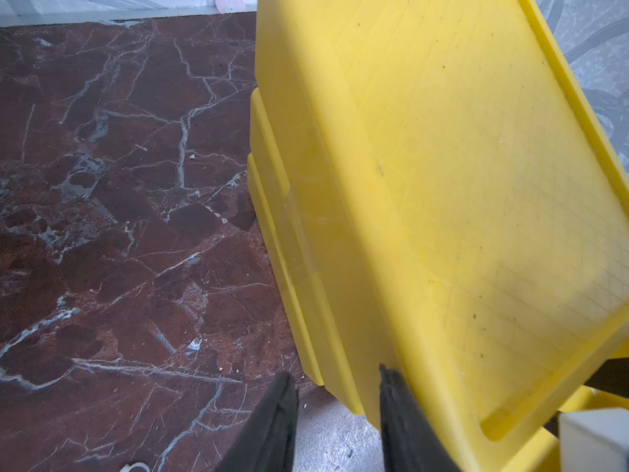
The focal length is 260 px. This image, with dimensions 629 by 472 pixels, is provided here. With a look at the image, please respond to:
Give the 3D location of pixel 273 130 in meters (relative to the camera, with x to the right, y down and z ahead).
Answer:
(-0.024, -0.059, 0.161)

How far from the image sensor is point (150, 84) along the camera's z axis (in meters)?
0.323

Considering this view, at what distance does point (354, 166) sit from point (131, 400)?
27.6 cm

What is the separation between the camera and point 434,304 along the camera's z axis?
0.091m

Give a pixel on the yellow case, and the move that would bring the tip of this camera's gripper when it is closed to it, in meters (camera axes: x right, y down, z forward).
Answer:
[451,163], offset (0.052, -0.080, 0.017)

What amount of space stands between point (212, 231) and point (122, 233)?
3.15 inches

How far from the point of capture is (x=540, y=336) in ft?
0.329

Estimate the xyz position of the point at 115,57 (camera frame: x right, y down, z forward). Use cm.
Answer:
(-22.4, -19.1, 32.1)

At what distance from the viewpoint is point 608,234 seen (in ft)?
0.429

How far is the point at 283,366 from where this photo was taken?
0.917ft

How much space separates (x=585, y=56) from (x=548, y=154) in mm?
621

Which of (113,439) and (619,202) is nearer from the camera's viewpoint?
(619,202)

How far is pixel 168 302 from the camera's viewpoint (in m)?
0.270

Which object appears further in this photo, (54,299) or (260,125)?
(54,299)

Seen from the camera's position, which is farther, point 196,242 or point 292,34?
point 196,242

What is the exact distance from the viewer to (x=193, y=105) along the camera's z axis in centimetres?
32.9

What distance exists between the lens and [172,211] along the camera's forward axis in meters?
0.293

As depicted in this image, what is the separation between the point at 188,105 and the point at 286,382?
33.6cm
